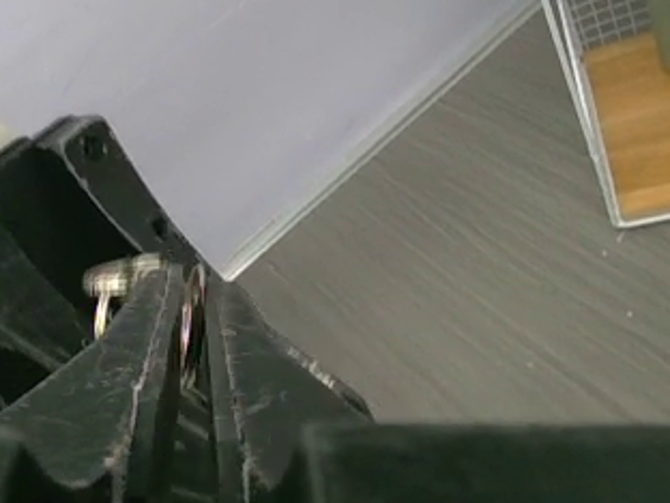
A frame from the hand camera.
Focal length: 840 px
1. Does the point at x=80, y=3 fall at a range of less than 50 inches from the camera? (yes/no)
Yes
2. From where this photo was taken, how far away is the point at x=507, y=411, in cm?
59 centimetres
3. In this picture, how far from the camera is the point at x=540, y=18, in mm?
820 millimetres
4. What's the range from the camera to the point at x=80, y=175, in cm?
23 centimetres
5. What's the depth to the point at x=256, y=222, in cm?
86 centimetres
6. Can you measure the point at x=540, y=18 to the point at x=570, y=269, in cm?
30 centimetres
